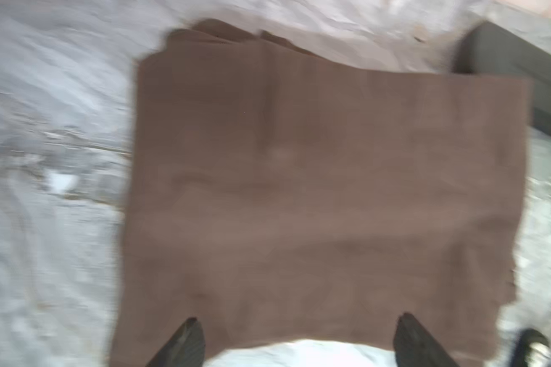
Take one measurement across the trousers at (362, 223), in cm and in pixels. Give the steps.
Physical span ~ 35.2 cm
Opposite edges: (127, 201), (515, 238)
Span in the image = sqrt((515 - 127)**2 + (238 - 201)**2) = 390 px
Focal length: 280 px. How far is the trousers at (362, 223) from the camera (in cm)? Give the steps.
Distance from the camera = focal length * physical span / span in the image = 280 * 35.2 / 390 = 25.3 cm
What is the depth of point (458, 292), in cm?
26.2
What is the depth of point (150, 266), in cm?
23.0
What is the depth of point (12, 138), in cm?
23.0
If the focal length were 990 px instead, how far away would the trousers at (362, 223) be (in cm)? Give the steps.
Distance from the camera = focal length * physical span / span in the image = 990 * 35.2 / 390 = 89.4 cm
